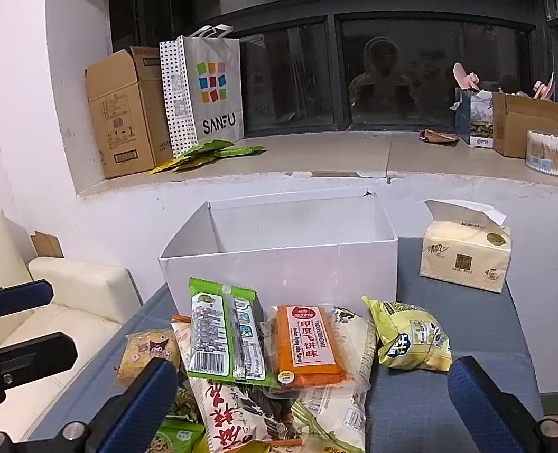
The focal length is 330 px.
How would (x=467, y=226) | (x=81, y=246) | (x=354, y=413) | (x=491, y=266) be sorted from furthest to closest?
(x=81, y=246) > (x=467, y=226) > (x=491, y=266) > (x=354, y=413)

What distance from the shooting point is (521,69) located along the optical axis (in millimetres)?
768

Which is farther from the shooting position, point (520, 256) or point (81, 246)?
point (81, 246)

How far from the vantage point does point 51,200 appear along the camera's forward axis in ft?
3.177

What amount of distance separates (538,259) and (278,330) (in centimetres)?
55.0

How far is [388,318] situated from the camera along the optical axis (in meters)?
0.306

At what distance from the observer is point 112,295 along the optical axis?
34.95 inches

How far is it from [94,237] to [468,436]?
3.559 ft

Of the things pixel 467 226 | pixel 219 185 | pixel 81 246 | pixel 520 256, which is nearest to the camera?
pixel 467 226

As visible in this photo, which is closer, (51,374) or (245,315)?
(51,374)

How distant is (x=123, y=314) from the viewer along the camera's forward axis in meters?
0.918

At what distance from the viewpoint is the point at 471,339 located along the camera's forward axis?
325mm

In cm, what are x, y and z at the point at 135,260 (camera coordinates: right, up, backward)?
(-43.4, -9.0, -91.0)

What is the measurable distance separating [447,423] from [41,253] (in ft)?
5.004

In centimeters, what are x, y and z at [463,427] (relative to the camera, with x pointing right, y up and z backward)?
(17.2, -18.5, -22.5)

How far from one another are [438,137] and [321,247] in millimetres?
608

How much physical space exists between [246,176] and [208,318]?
0.413m

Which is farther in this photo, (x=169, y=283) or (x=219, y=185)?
(x=219, y=185)

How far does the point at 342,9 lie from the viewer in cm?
89.1

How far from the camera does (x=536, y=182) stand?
1.495 ft

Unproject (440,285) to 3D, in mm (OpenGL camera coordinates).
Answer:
(241, -84, -436)

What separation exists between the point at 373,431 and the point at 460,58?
1.086 metres

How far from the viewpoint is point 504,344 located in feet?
0.996
